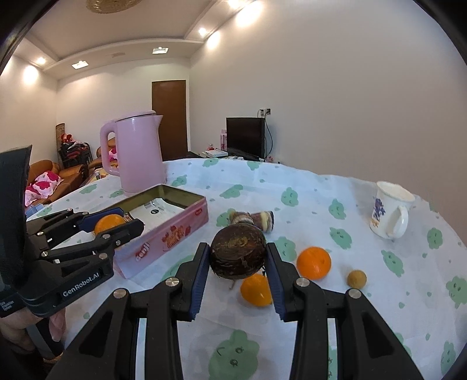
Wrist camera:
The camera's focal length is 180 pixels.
With view-space z negative in front of the camera, would the white mug or the dark brown round fruit seen at [237, 255] have a z of smaller magnitude? Answer the white mug or the dark brown round fruit seen at [237, 255].
the dark brown round fruit
Going straight to the white mug from the dark brown round fruit seen at [237, 255], does the wrist move toward the image's left or right side?
right
If a robot misplaced the white mug onto the dark brown round fruit seen at [237, 255]'s location, which direction in the image fixes it, right or left?
right
Would a student be correct in claiming the camera is closer to the white mug than to the dark brown round fruit seen at [237, 255]?
no
